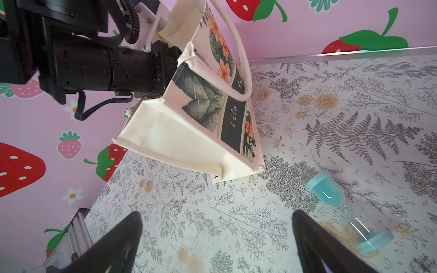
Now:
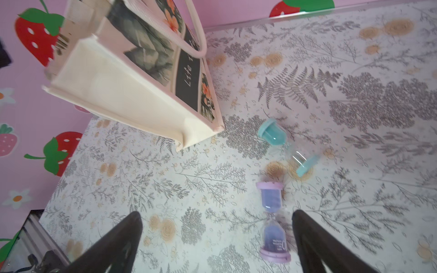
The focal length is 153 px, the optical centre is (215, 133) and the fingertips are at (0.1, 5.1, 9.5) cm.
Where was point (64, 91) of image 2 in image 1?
[126, 140]
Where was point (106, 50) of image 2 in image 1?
[169, 108]
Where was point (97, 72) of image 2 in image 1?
[153, 123]
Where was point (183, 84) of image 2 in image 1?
[228, 126]
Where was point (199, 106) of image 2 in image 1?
[241, 147]
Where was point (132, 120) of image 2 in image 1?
[176, 159]
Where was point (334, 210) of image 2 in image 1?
out of view
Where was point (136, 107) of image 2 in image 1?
[183, 146]
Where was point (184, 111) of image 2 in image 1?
[228, 152]
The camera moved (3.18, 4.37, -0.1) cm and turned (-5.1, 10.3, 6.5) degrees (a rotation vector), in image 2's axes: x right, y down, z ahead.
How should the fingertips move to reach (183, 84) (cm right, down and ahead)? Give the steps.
In image 1: (228, 126)
Lens distortion: small, but non-square pixels can throw off triangulation
Depth ≈ 27.7 cm
Right of the camera ≈ -5.8 cm
Down from the camera ≈ -8.3 cm
From the fingertips = (right, down, depth) − fingertips = (-5.8, -8.3, 27.7) − (0.1, 5.1, 9.5) = (-5.9, -13.4, 18.2) cm
If I closed now, would that point be between the fingertips? no
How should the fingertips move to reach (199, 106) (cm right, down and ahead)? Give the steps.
In image 1: (241, 147)
Lens distortion: small, but non-square pixels can throw off triangulation
Depth ≈ 30.5 cm
Right of the camera ≈ -3.3 cm
Down from the camera ≈ -5.0 cm
From the fingertips = (right, down, depth) − fingertips = (-3.3, -5.0, 30.5) − (0.1, 5.1, 9.5) = (-3.4, -10.1, 21.0) cm
If I closed now, would that point be between the fingertips? no
